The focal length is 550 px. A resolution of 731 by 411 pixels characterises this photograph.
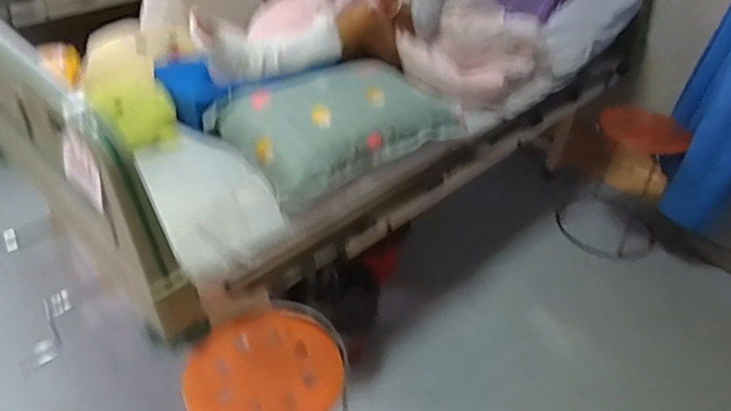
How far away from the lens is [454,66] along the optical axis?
61.34 inches

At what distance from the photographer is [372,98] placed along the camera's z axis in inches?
51.16

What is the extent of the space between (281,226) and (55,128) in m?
0.439

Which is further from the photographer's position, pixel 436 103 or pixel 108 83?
pixel 436 103

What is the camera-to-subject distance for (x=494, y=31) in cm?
156.9

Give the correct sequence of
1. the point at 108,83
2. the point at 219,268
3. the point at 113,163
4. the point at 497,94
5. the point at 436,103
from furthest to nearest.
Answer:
the point at 497,94 > the point at 436,103 > the point at 108,83 > the point at 219,268 > the point at 113,163

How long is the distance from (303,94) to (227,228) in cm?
35.2

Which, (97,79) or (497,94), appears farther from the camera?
(497,94)

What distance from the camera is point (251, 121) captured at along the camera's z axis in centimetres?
125.2

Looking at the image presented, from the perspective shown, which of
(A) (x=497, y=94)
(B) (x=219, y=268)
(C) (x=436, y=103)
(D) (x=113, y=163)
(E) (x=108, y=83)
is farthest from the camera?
(A) (x=497, y=94)

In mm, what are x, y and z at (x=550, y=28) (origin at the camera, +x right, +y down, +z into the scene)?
(655, -627, 1936)

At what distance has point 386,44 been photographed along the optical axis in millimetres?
1452

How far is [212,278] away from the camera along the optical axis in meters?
1.042

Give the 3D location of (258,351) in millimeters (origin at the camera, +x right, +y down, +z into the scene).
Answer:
(-203, 278, 1036)

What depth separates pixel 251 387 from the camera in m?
1.000

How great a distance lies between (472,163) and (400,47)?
41.0 centimetres

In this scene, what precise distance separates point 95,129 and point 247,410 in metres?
0.541

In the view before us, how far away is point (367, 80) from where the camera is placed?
4.380 ft

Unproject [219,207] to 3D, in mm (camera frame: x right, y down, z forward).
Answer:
(-287, 4, 1070)

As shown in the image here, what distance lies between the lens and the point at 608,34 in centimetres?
199.2

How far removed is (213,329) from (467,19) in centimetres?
110.0

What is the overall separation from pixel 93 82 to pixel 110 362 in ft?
2.146

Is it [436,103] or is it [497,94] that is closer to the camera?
[436,103]
